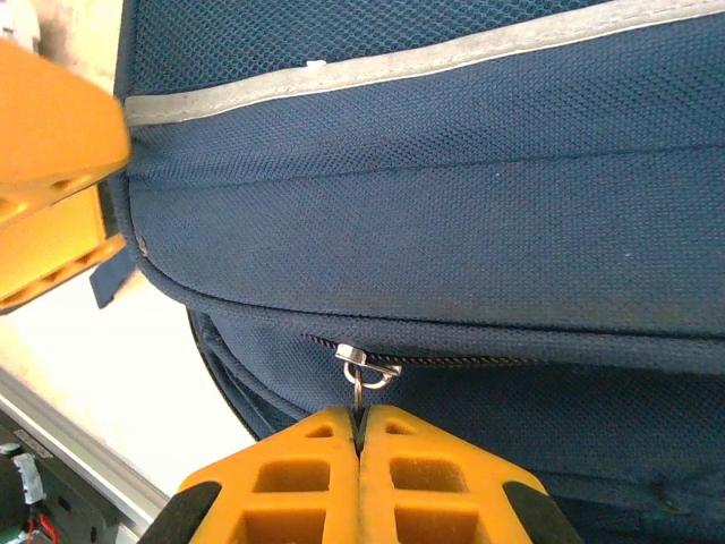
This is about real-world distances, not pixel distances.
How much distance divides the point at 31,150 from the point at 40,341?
325 millimetres

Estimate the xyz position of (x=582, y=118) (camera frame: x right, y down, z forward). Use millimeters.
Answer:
(37, -25, 74)

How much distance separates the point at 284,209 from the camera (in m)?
0.099

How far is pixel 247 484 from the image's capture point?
63 millimetres

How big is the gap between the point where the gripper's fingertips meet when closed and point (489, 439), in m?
0.030

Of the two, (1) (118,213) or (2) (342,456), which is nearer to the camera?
(2) (342,456)

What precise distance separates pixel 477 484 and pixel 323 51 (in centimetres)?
8.4

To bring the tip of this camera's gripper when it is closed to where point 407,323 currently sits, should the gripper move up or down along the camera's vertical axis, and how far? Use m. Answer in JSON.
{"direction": "up", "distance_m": 0.024}

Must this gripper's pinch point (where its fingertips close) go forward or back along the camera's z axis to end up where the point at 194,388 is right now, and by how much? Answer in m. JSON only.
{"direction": "forward", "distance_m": 0.165}

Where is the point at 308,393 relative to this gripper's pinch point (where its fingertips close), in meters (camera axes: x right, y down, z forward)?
(-0.013, -0.003, 0.017)

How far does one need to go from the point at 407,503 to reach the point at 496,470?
0.62 inches

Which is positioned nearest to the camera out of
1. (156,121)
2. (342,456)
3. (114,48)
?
(342,456)

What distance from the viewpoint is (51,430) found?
0.328 metres

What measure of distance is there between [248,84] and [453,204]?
0.055m

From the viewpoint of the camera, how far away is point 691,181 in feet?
0.239

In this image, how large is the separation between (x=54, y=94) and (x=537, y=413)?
11.6 cm

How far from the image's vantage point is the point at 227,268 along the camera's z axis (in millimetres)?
102

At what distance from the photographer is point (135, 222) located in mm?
120

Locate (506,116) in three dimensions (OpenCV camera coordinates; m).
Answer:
(0.026, -0.027, 0.077)

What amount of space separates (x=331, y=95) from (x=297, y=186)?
0.020m

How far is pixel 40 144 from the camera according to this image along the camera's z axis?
7.9cm

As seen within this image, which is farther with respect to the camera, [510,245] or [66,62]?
[66,62]

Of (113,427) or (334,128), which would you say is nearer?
(334,128)

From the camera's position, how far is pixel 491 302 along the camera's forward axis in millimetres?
81

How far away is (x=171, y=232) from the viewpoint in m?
0.113

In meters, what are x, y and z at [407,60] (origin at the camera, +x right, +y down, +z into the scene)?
(0.009, -0.040, 0.084)

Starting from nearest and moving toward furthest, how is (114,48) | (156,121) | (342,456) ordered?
1. (342,456)
2. (156,121)
3. (114,48)
